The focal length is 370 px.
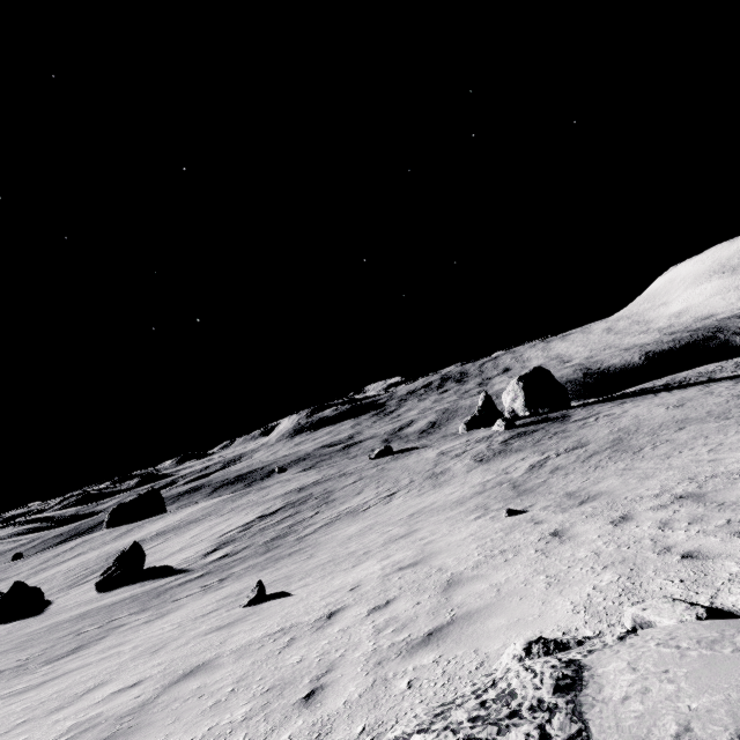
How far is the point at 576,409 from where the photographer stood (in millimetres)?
38969

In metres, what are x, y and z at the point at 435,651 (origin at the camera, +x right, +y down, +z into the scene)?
(0.65, 2.79, 3.67)

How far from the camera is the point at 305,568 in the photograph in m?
12.2

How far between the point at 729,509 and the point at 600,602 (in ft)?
9.78

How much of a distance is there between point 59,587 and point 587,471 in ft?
140

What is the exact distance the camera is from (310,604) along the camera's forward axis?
24.9ft

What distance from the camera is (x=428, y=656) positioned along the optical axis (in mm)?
3619

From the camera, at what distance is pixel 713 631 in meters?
1.97

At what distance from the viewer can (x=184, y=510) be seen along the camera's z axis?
65.7m

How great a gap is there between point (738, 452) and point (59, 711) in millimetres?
13266

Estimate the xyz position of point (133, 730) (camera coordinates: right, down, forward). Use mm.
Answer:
(-2664, 4057, 4168)

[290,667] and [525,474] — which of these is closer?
[290,667]

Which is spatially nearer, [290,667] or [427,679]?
[427,679]

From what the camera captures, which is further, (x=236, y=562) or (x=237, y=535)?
(x=237, y=535)

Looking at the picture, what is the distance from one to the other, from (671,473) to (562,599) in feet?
20.9

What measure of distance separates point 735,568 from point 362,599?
530cm

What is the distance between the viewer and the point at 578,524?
21.8 ft

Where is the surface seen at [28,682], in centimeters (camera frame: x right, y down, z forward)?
(-757, 693, 820)

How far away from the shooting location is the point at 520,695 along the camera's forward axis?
205cm

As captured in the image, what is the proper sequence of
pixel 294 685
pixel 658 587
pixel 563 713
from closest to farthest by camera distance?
pixel 563 713, pixel 658 587, pixel 294 685

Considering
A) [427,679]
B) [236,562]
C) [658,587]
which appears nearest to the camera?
[427,679]

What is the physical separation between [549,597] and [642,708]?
2.63 meters

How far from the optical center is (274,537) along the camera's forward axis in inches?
855
